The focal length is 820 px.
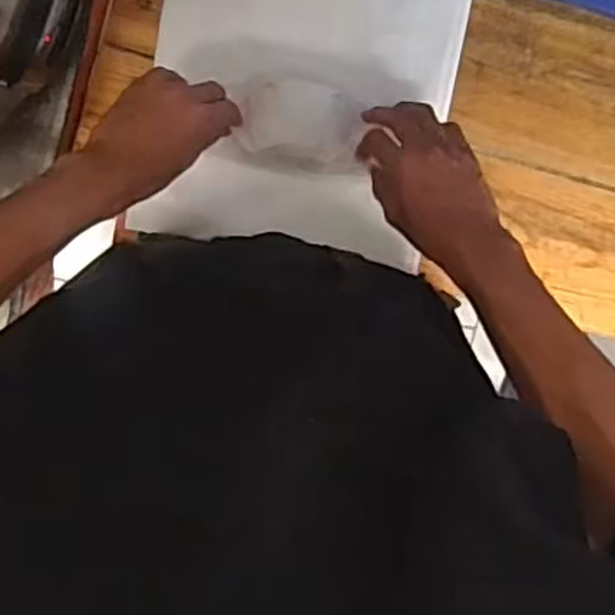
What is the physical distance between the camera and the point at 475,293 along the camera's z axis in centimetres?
58.8

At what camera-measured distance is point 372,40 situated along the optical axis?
666 mm

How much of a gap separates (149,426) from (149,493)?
45mm

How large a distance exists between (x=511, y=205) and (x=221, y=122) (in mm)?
269

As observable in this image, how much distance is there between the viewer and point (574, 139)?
716 millimetres

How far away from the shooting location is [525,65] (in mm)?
700

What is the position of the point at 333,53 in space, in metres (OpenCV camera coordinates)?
(0.022, -0.212, 0.657)

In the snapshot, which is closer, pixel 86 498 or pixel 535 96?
pixel 86 498

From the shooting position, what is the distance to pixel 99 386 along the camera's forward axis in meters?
0.597

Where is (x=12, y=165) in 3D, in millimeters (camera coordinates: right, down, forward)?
(-238, -115, 642)

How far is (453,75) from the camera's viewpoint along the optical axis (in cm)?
69.1

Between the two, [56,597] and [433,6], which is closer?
[56,597]

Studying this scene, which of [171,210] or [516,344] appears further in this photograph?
[171,210]

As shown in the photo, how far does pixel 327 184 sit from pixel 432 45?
151 mm

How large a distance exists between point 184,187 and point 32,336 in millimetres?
190

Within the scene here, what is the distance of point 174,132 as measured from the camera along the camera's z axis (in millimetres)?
584

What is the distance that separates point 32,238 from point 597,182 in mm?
490

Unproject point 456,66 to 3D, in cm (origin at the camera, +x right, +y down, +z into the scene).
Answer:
(13.0, -21.0, 69.0)

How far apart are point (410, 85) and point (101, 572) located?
0.440m

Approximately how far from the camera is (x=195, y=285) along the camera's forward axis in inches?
24.32

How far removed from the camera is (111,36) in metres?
0.665
